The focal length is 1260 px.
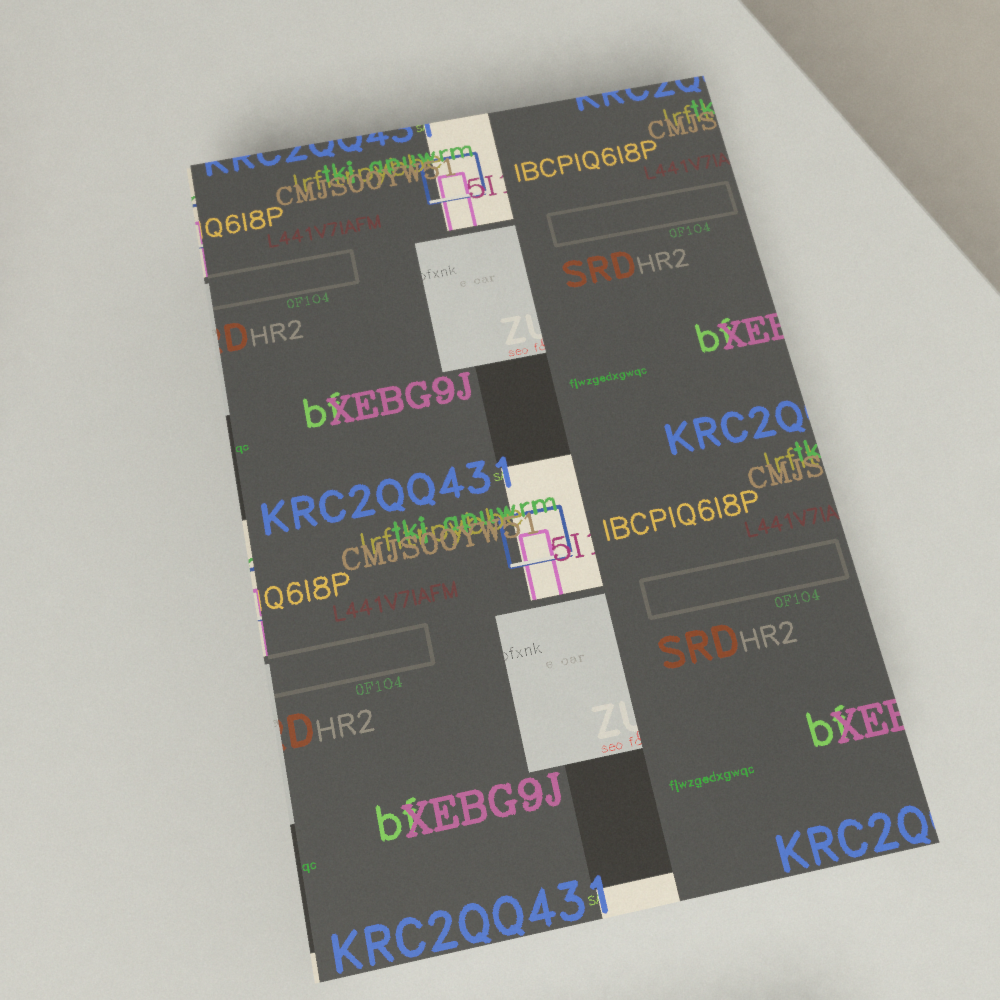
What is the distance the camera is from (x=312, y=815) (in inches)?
9.34

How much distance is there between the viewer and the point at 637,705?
9.62 inches

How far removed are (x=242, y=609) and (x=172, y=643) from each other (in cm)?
1.7

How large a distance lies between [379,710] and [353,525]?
0.038 m

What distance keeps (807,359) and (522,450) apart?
8.6 centimetres

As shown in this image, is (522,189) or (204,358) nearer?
(522,189)

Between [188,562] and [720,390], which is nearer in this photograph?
[720,390]

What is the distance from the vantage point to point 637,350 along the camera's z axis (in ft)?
0.877

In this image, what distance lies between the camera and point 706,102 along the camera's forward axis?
28.7 cm

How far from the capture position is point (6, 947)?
0.261m

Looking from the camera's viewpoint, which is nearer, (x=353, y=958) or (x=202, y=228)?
(x=353, y=958)

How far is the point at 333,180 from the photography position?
27.9cm

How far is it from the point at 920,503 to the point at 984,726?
0.171ft

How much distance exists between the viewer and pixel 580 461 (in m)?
0.260

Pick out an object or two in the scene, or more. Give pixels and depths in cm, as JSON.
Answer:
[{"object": "book", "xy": [537, 530], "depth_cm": 25.5}]

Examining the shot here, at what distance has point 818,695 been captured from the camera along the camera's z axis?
24.5cm

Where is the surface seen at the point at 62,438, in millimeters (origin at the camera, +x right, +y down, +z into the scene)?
(-102, -14, 296)

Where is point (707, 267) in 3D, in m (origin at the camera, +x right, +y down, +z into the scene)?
(0.045, -0.050, 0.274)
